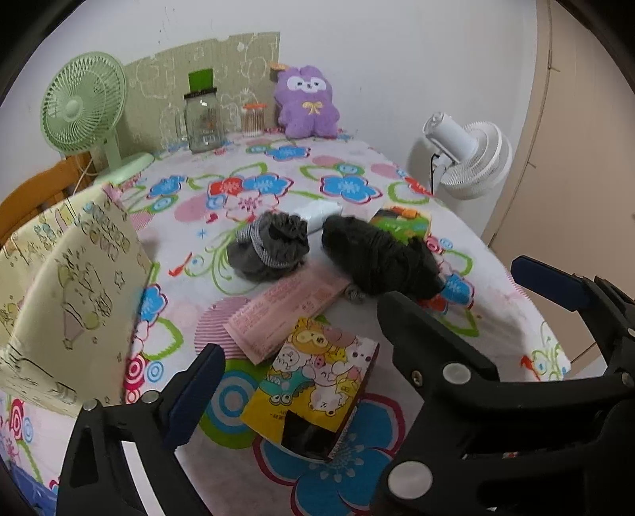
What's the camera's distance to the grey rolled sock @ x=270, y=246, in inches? 5.9 in.
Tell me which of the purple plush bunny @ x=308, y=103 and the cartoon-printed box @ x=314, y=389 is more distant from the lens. The purple plush bunny.
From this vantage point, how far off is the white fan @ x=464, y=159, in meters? 0.562 m.
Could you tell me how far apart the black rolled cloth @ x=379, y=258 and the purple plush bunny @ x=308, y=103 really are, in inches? 17.8 in.
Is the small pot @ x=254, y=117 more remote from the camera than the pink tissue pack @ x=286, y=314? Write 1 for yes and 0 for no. 1
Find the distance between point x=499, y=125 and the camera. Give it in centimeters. 69.0 cm.
